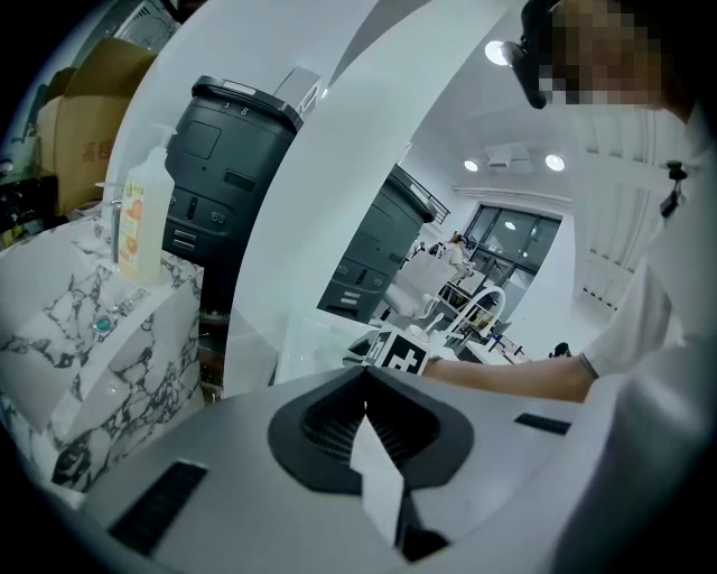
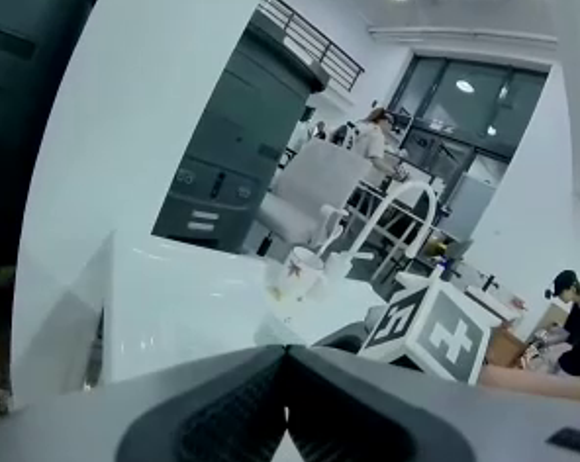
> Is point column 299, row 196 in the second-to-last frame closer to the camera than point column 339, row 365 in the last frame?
No.
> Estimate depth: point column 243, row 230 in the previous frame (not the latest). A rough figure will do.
23 inches.
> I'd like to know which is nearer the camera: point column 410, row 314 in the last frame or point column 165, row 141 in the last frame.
Point column 410, row 314 in the last frame.
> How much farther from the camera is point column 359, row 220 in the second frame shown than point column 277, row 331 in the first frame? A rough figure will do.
130 inches.
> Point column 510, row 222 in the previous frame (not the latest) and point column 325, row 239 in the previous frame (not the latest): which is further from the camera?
Point column 510, row 222 in the previous frame (not the latest).
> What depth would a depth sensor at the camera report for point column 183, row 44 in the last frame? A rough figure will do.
14 inches.
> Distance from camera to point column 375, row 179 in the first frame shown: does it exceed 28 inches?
No.
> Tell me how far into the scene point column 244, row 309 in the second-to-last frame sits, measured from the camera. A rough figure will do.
15 inches.
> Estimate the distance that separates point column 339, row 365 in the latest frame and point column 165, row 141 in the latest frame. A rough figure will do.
17 inches.
